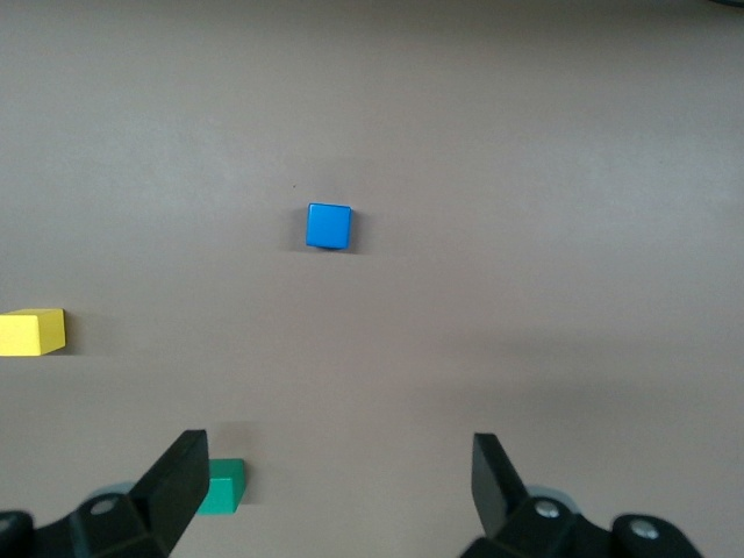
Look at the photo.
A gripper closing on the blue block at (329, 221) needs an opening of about 5.1 cm.
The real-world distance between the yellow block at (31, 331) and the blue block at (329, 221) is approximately 36.4 cm.
